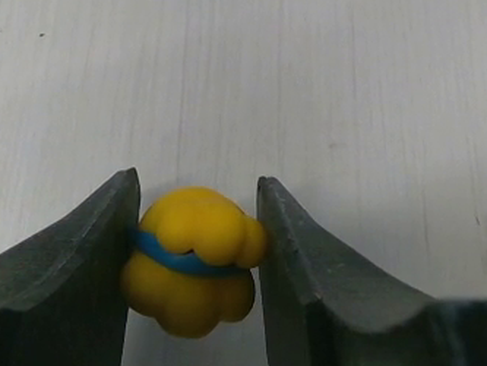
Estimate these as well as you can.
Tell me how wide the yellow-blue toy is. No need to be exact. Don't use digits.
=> Three centimetres.
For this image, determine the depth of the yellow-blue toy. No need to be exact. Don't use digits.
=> Twelve centimetres.
